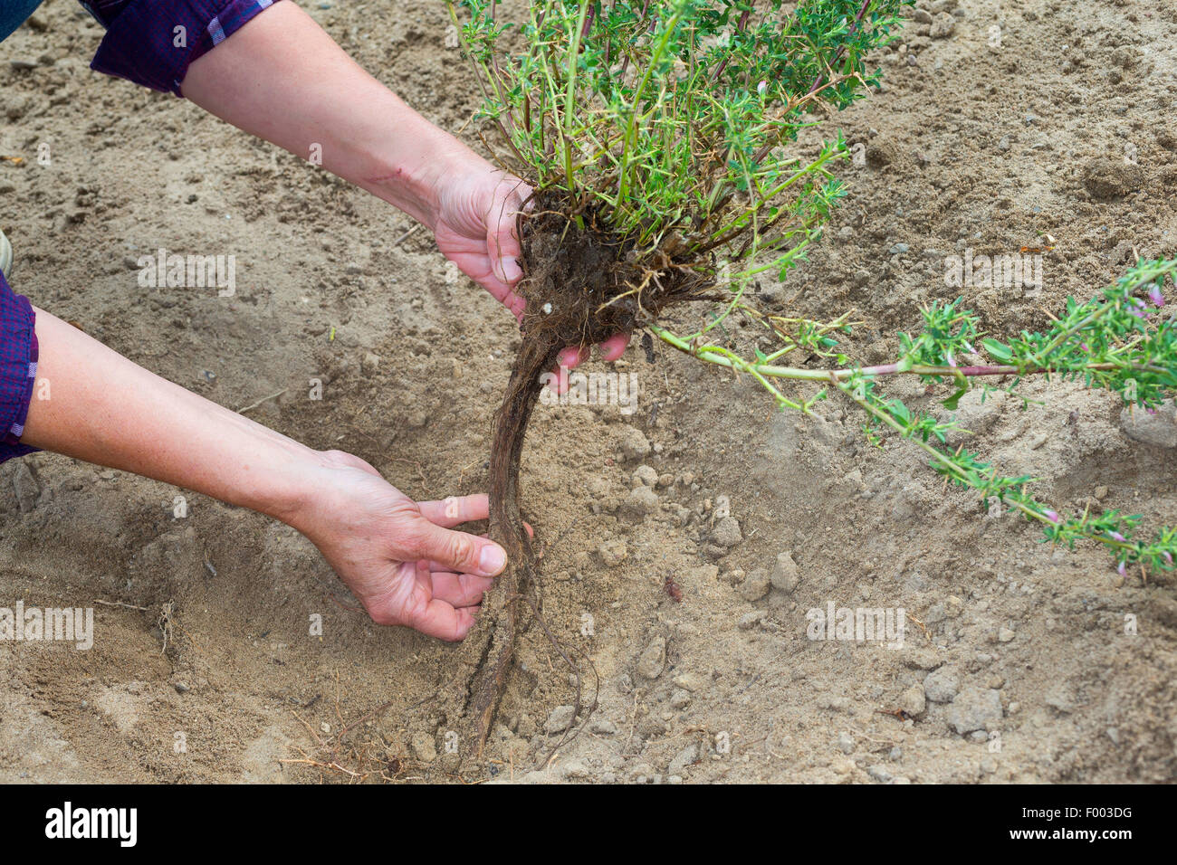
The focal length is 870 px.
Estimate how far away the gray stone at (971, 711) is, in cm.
175.1
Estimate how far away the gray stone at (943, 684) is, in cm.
182.4
